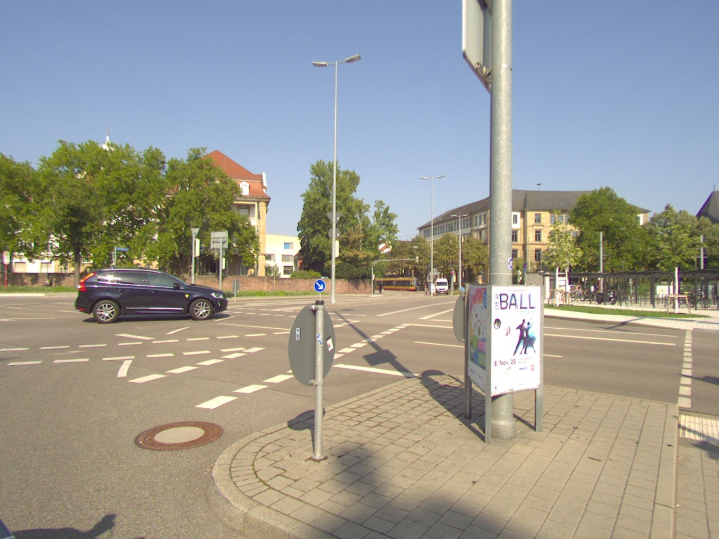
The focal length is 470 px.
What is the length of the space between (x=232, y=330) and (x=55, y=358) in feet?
16.1

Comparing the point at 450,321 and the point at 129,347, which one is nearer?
the point at 129,347

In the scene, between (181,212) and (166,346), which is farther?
(181,212)

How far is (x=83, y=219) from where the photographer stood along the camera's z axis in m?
42.4

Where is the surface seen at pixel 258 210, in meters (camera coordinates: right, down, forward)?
(-17.00, -9.62, 77.47)

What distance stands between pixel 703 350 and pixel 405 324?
7173mm

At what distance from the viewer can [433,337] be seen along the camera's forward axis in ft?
37.9

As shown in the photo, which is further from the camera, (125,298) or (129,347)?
(125,298)

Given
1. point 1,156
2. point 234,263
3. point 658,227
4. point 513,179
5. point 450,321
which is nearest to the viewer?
point 513,179

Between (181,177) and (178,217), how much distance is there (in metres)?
6.40

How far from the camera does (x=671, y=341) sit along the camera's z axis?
10835 mm

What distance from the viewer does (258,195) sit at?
77.7 meters

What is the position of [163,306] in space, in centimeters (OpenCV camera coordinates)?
(-617, 114, 1446)

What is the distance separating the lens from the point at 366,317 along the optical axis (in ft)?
56.2

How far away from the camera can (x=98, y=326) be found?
13.5 m

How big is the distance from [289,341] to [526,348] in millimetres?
5077

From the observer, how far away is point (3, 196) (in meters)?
58.5

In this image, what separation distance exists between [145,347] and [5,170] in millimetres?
59368

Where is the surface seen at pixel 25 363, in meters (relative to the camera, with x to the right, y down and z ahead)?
(-5.62, 1.55, 7.63)

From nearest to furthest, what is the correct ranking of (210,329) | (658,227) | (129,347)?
(129,347), (210,329), (658,227)

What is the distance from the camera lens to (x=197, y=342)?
34.4 ft

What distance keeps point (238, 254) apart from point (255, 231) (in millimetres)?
7743

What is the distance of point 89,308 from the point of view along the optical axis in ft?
44.8
